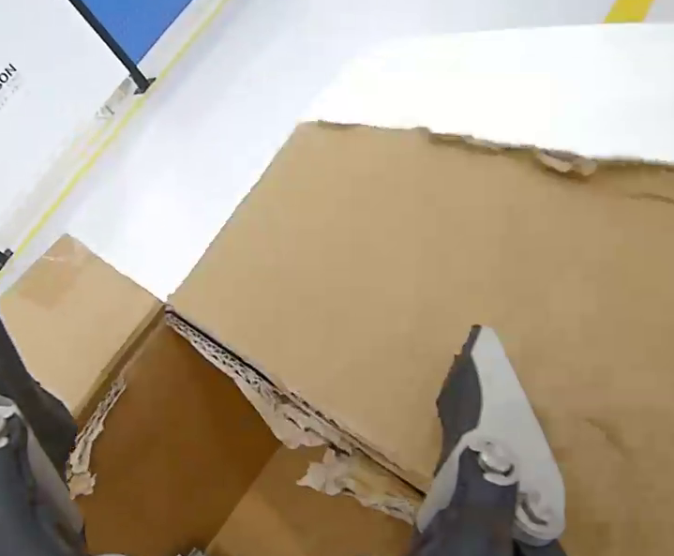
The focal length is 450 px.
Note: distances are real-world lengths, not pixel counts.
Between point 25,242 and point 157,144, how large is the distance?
3.334 feet

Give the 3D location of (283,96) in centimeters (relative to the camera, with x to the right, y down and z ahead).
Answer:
(-23.5, -80.6, 203.0)

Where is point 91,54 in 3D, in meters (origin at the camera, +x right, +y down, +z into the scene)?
(-1.436, -1.347, 2.477)

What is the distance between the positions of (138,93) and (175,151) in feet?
3.40

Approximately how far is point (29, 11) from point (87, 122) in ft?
2.09

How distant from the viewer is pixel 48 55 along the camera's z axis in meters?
2.29

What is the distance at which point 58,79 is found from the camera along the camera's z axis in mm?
2363

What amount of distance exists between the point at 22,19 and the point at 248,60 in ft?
4.12

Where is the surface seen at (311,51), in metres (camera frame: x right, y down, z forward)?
(-0.117, -1.050, 2.152)

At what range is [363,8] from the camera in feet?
7.09

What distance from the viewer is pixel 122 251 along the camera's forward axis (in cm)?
187.6

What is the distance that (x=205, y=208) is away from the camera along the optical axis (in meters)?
1.79

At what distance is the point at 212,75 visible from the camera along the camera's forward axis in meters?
2.48

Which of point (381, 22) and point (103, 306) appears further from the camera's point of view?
point (381, 22)

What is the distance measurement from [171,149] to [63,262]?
215.9 cm

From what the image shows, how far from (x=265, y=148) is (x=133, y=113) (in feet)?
4.58

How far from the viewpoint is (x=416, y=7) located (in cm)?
196.0

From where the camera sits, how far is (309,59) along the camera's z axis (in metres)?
2.11

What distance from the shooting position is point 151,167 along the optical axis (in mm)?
2194
